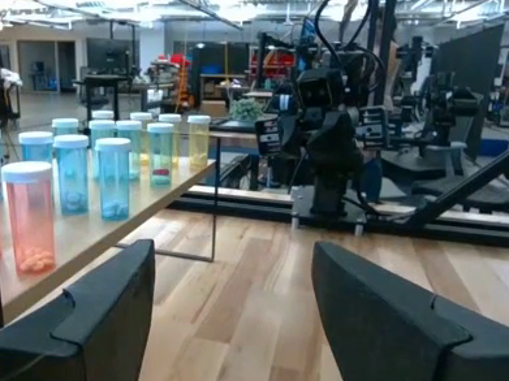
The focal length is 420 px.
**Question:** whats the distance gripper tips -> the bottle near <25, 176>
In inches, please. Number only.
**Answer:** 6.6

